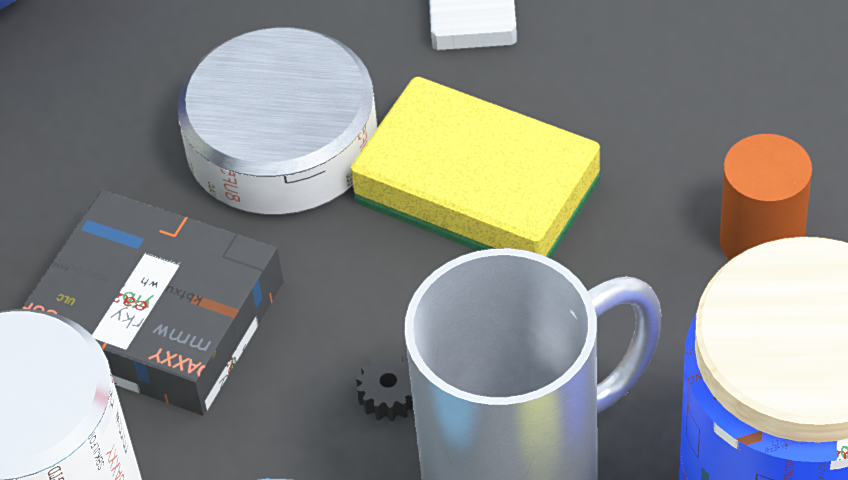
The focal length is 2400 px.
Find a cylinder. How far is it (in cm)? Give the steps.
Location: (763, 193)
Endpoints: (722, 195), (808, 200)
Apparent span = sqrt((808 - 722)^2 + (200 - 195)^2) = 86 px
True span: about 3.5 cm
Depth = focal length * true span / apparent span = 2400 * 3.5 / 86 = 97.7 cm
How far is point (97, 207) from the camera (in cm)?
101.3
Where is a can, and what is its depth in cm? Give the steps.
Location: (276, 120)
Endpoints: (182, 133), (374, 109)
Apparent span = sqrt((374 - 182)^2 + (133 - 109)^2) = 193 px
True span: about 8.3 cm
Depth = focal length * true span / apparent span = 2400 * 8.3 / 193 = 103.2 cm
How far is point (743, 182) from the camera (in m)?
0.971
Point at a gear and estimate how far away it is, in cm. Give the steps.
Location: (379, 390)
Endpoints: (380, 360), (387, 416)
Apparent span = sqrt((387 - 380)^2 + (416 - 360)^2) = 56 px
True span: about 2.3 cm
Depth = focal length * true span / apparent span = 2400 * 2.3 / 56 = 98.6 cm
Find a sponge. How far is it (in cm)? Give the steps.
Location: (475, 171)
Endpoints: (372, 135), (579, 212)
Apparent span = sqrt((579 - 372)^2 + (212 - 135)^2) = 221 px
True span: about 9.5 cm
Depth = focal length * true span / apparent span = 2400 * 9.5 / 221 = 103.2 cm
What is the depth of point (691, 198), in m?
1.029
